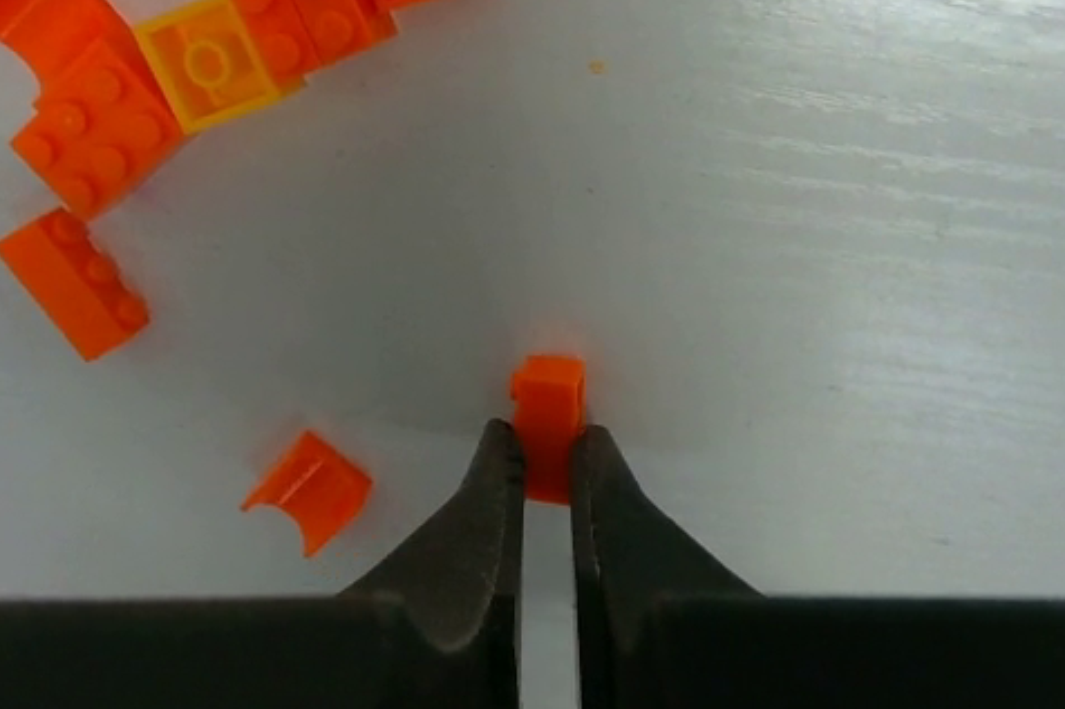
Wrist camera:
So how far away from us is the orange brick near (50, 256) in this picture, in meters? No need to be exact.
The camera is 0.14 m from the orange brick near (50, 256).
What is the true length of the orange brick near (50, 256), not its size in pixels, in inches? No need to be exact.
I'd say 1 in.
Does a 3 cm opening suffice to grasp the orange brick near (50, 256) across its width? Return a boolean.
True
